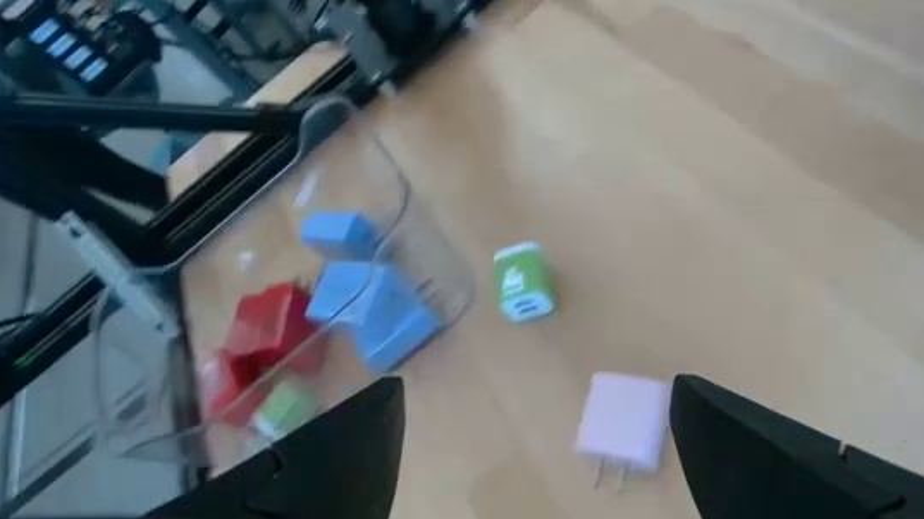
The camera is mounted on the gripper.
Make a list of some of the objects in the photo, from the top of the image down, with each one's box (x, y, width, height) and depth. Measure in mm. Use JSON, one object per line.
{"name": "clear plastic container", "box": [93, 98, 380, 371], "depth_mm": 558}
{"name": "blue block", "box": [299, 211, 80, 49], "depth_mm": 429}
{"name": "green block", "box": [494, 242, 62, 79], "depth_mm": 356}
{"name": "blue block", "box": [306, 261, 136, 110], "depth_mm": 373}
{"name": "red block", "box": [224, 284, 101, 91], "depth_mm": 426}
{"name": "red block", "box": [200, 349, 63, 77], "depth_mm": 421}
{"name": "pink cube", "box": [576, 371, 95, 102], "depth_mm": 291}
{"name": "green block", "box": [251, 380, 69, 60], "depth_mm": 399}

